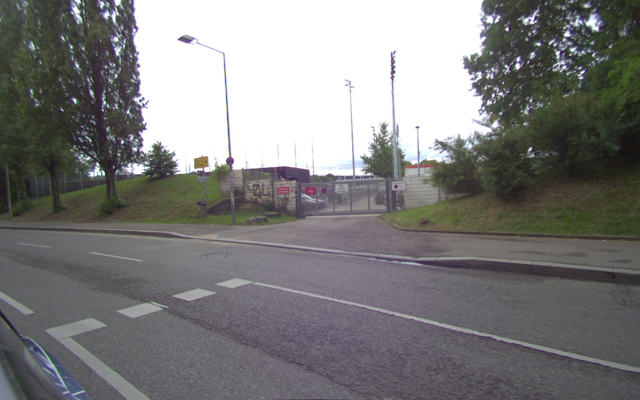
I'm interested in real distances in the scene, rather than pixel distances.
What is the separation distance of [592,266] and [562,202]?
15.3ft

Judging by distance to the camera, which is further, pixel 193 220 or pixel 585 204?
pixel 193 220

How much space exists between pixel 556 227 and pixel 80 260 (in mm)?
11870

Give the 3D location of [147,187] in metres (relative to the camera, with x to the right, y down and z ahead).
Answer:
(-14.32, -0.97, 28.41)

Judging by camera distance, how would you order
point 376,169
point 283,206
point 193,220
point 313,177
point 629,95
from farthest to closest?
1. point 376,169
2. point 313,177
3. point 283,206
4. point 193,220
5. point 629,95

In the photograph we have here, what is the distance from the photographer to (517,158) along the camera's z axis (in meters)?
10.6

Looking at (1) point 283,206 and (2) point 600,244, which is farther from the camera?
(1) point 283,206

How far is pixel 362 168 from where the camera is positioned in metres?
71.9

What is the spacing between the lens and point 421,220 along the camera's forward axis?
36.8ft

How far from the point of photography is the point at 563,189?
32.5 feet

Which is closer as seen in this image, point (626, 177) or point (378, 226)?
point (626, 177)

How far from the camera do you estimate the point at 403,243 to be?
343 inches

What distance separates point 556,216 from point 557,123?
275 cm

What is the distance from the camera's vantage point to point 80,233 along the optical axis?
15622 millimetres

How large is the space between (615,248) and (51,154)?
38.7 meters

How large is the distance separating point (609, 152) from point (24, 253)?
61.1 ft

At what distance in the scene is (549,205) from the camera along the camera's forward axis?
9399mm

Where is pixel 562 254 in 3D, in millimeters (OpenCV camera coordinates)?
(4592, 1011, 6169)

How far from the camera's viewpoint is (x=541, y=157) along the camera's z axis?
10.8 m

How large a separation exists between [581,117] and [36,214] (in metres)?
43.0

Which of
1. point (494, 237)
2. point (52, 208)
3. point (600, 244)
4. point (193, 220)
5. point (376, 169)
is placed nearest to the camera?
point (600, 244)

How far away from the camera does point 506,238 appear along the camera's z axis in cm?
826

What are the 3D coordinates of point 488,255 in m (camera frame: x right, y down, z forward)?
(3.42, 1.07, 6.53)
